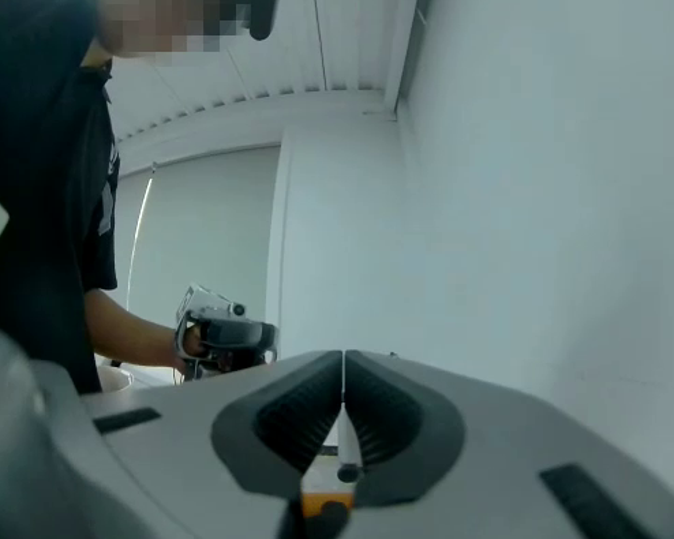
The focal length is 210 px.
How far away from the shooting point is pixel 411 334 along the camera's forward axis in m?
1.209

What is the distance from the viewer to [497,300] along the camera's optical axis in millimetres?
604

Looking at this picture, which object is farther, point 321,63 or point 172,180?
point 172,180

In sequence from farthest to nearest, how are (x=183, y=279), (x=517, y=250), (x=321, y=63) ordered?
1. (x=183, y=279)
2. (x=321, y=63)
3. (x=517, y=250)

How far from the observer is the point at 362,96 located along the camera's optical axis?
54.52 inches

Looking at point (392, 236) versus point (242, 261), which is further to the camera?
point (242, 261)

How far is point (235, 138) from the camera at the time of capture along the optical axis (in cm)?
159.3

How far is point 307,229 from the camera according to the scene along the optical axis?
4.395 feet

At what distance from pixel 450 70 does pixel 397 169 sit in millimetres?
755

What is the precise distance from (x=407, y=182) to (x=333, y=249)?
27.55 inches

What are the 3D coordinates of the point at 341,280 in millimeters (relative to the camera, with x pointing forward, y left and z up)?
(1284, -30, -69)

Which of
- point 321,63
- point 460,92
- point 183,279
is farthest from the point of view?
point 183,279

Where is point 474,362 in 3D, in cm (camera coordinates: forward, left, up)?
(71.2, -54.5, -38.4)

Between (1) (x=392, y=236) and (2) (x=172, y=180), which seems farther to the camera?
(2) (x=172, y=180)

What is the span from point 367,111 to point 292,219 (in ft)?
3.724

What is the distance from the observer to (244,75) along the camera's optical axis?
1.180m

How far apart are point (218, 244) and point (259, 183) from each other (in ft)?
2.024

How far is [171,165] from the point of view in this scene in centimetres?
170.8

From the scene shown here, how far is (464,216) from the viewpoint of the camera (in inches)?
31.85

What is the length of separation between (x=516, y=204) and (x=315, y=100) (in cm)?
168.9

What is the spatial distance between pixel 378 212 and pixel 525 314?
104.7 centimetres

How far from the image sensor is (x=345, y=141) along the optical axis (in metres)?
1.425

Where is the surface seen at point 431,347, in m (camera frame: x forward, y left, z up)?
(1.094, -0.536, -0.452)
